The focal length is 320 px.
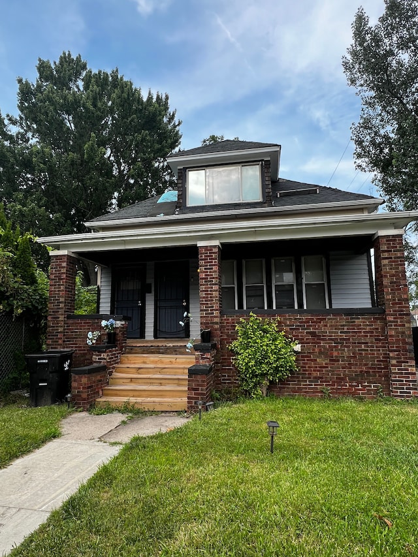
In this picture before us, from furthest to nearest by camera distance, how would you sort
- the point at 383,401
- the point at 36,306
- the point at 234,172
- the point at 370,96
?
the point at 370,96 > the point at 234,172 > the point at 36,306 > the point at 383,401

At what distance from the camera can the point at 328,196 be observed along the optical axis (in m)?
8.59

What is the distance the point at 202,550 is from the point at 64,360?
16.1ft

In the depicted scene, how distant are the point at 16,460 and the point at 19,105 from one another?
75.4ft

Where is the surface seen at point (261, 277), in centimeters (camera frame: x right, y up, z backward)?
(137, 3, -829)

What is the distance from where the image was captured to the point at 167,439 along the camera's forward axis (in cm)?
369

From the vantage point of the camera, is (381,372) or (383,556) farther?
(381,372)

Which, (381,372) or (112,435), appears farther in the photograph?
(381,372)

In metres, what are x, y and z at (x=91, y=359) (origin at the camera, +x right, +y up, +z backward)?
(-2.49, -1.71, -6.72)

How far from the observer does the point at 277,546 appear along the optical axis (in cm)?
188

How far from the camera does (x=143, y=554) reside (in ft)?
6.14

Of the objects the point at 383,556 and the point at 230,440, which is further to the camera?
the point at 230,440

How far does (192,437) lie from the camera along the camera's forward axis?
3.69m

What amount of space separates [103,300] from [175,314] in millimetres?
2178

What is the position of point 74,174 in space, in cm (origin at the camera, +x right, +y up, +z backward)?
(-789, 608, -1861)

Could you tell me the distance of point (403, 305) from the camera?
547cm

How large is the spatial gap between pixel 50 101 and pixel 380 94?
60.2 feet

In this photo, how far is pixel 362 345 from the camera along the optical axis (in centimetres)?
564

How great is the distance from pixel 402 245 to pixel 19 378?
8.01 m

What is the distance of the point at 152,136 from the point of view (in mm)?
20797

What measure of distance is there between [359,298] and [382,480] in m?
5.77

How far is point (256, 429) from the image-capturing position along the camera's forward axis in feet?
12.7

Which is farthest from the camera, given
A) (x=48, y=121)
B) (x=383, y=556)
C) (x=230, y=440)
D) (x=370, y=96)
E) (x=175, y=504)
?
(x=48, y=121)
